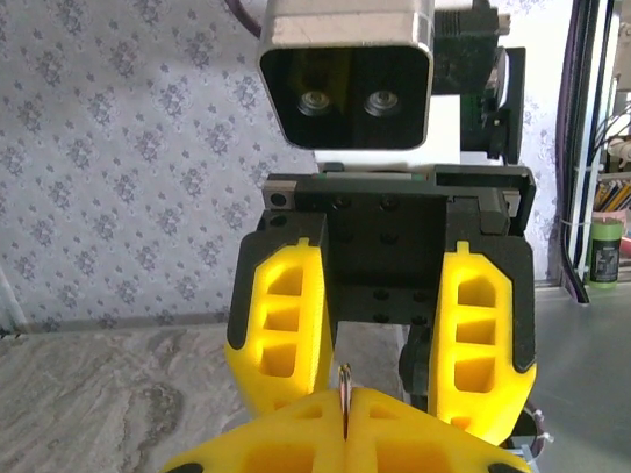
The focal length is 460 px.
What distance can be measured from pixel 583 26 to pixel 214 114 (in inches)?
21.00

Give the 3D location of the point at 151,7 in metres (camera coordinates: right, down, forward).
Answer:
(-0.231, -0.324, 0.658)

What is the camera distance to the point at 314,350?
0.129 meters

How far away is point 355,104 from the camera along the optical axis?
0.121 meters

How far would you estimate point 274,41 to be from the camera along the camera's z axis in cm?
10.6

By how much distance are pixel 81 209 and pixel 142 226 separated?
10.5 centimetres

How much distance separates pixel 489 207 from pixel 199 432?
1.715 ft

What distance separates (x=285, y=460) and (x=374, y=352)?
1.976ft

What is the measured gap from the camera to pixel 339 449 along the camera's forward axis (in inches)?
2.64

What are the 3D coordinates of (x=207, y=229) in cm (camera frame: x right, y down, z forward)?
(-18.4, -1.2, 79.0)

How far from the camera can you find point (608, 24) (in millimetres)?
581

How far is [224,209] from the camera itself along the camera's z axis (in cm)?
77.2

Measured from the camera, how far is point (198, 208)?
0.776 meters

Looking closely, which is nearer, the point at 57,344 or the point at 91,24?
the point at 91,24

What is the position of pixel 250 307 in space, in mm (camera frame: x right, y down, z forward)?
(-19, 21, 135)

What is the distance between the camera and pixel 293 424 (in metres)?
0.075

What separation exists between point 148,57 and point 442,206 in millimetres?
659

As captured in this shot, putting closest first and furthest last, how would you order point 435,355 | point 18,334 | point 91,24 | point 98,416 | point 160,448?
1. point 435,355
2. point 160,448
3. point 98,416
4. point 91,24
5. point 18,334

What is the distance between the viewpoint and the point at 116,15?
667mm

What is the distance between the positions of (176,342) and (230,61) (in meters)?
0.442

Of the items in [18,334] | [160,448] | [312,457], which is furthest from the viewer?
[18,334]

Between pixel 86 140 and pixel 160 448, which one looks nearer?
pixel 160 448
